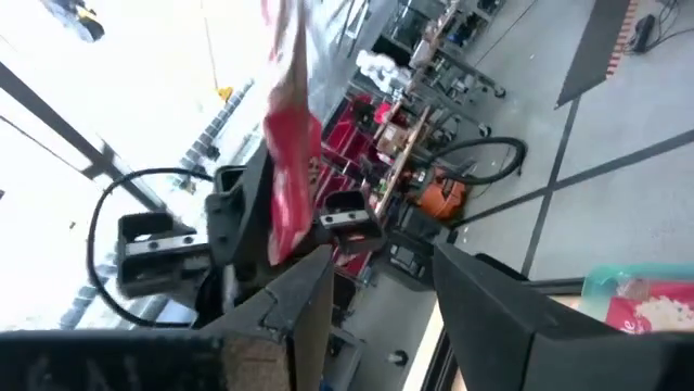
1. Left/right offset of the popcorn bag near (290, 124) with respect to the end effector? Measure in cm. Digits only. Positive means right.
-3.8
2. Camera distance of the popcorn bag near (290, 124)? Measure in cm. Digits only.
16.2
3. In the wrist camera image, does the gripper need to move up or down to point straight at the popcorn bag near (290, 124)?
up
